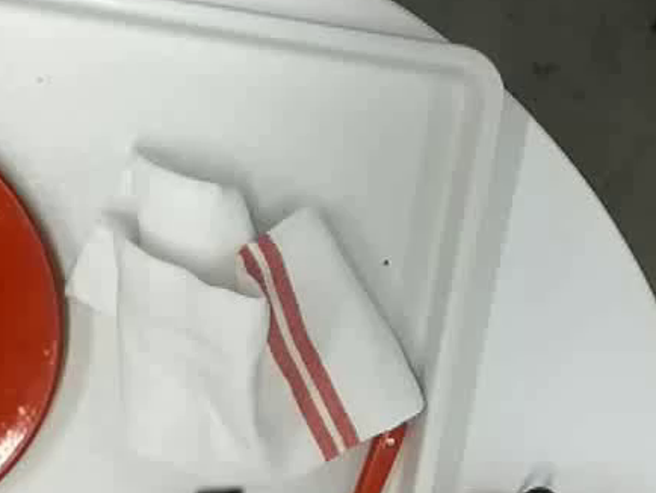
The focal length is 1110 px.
What's the depth to the towel located at (266, 375)? Round it.

0.62 metres

What would you say the width of the towel located at (266, 375) is? Round it.

0.14 metres

